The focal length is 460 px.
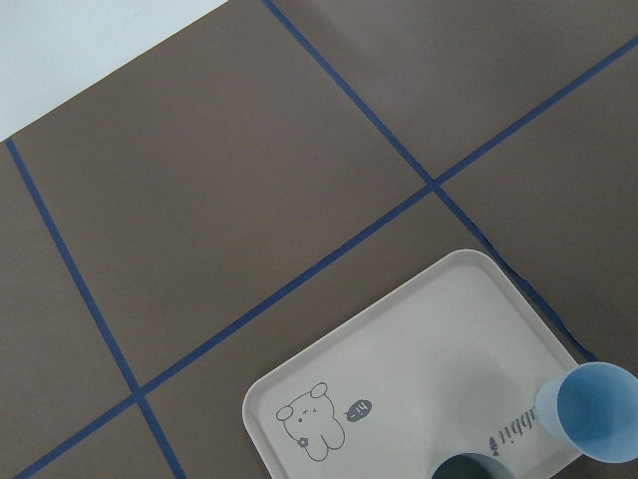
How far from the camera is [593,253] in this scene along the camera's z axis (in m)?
0.493

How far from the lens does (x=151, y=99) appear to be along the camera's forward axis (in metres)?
0.616

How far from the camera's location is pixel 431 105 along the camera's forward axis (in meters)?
0.571

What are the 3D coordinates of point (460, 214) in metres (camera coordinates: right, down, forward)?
(0.158, -0.032, 0.523)

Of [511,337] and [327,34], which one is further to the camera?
[327,34]

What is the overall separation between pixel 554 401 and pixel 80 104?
65.4 centimetres

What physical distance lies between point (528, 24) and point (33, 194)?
2.197 feet

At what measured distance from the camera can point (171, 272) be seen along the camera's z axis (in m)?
0.536

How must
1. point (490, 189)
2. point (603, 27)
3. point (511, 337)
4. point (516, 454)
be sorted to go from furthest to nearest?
point (603, 27)
point (490, 189)
point (511, 337)
point (516, 454)

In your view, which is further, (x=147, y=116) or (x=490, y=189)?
(x=147, y=116)

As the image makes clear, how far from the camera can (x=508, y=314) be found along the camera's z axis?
48.0 cm

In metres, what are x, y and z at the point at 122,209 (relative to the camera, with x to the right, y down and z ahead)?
(-0.242, -0.041, 0.569)

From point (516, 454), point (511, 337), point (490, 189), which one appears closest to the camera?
point (516, 454)

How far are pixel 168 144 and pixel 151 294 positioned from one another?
195mm

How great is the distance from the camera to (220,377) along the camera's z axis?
1.613ft

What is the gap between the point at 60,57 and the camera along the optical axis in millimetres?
789

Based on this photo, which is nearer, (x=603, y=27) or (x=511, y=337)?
(x=511, y=337)

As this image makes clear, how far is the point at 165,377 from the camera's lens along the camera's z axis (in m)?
0.498

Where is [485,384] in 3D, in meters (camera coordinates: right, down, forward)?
(0.166, 0.142, 0.462)

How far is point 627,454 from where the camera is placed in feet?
1.176

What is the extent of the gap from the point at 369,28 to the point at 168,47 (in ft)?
0.906

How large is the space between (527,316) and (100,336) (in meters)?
0.463

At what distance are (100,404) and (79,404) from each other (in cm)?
2.4
